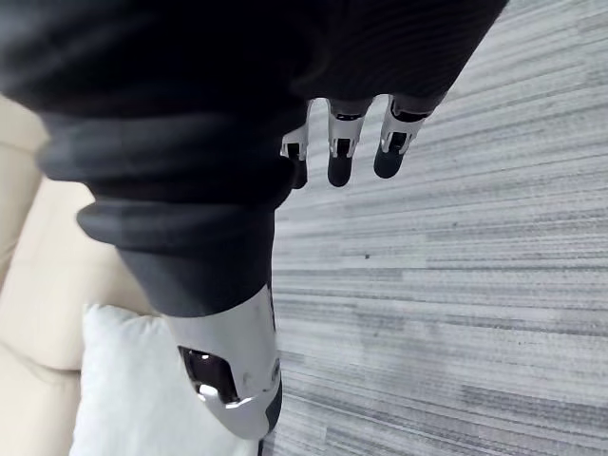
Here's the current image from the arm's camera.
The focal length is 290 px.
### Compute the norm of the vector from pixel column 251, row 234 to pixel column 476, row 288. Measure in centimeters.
60.2 cm

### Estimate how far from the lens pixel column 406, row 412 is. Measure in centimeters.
55.7 cm

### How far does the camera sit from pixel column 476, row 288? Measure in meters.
0.545 m

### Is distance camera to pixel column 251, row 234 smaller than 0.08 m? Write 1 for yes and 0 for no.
1

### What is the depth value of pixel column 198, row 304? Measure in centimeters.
7.1 cm

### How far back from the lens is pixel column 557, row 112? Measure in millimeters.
533 mm

